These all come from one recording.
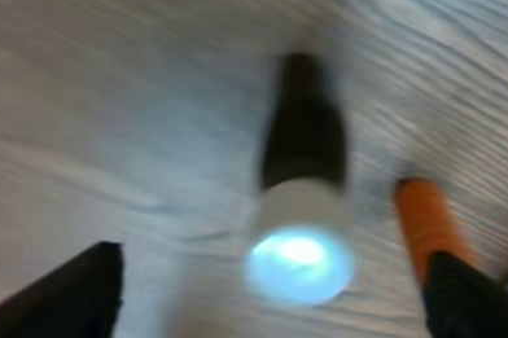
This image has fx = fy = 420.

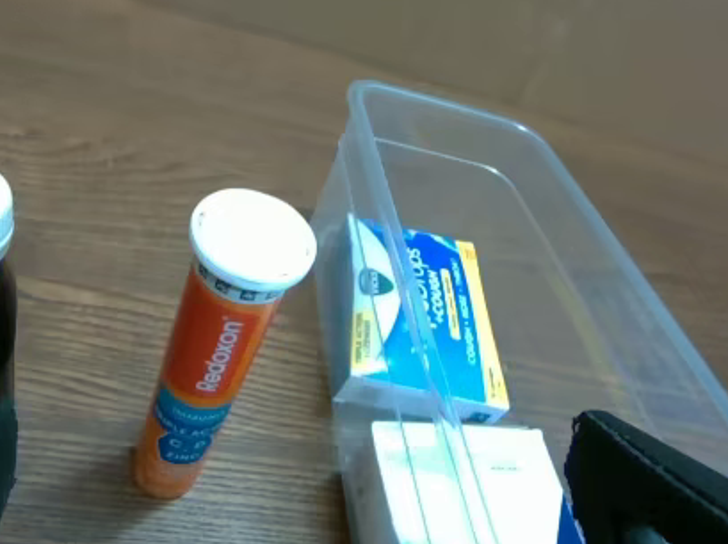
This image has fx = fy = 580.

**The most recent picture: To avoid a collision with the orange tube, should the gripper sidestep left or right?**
right

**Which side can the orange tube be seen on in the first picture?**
right

